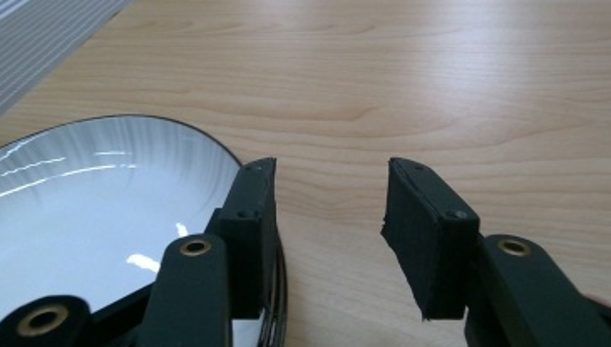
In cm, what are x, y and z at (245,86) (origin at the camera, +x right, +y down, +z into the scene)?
(-4.3, -6.3, 26.0)

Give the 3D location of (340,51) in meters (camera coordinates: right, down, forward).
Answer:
(0.026, -0.092, 0.271)

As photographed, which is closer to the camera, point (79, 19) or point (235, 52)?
point (235, 52)

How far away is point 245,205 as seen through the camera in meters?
0.08

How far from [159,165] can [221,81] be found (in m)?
0.11

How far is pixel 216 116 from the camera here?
0.24 m

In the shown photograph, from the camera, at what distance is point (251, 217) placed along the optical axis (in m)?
0.08

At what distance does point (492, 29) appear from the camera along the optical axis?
10.38 inches

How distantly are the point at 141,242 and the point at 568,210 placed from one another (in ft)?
0.65

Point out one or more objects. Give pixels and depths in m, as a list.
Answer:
- white plate (74, 208): 0.179 m
- wooden table (467, 72): 0.237 m
- striped mat (24, 15): 0.399 m

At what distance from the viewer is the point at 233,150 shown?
0.22 m

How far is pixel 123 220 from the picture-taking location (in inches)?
6.82

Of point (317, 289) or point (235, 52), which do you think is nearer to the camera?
point (317, 289)

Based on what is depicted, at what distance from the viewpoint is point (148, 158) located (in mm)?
177

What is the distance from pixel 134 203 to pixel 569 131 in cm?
22.9

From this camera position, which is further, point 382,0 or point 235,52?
point 382,0

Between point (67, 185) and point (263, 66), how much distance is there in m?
0.15

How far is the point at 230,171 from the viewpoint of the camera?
14.1 cm
